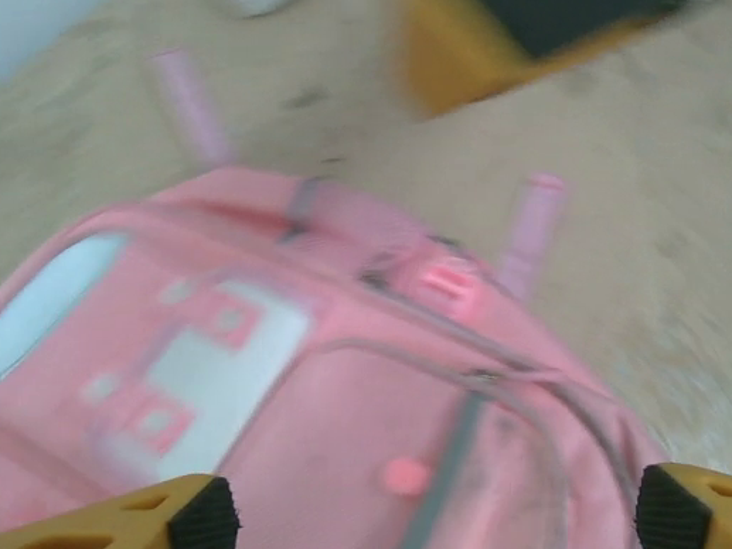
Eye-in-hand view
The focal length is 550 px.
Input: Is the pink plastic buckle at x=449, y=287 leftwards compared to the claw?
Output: No.
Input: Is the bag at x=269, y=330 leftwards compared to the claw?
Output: Yes.
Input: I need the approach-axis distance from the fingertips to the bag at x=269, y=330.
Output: About 16.7 centimeters.
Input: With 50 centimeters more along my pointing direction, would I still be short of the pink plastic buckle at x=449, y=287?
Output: No.
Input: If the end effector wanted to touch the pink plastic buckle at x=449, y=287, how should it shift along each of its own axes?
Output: Right: 1.0 centimeters / down: 6.0 centimeters / forward: 20.5 centimeters.
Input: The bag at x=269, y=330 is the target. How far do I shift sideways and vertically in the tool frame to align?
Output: Left: 8.0 centimeters / down: 6.6 centimeters.
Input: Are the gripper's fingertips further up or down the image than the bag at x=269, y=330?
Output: Down.
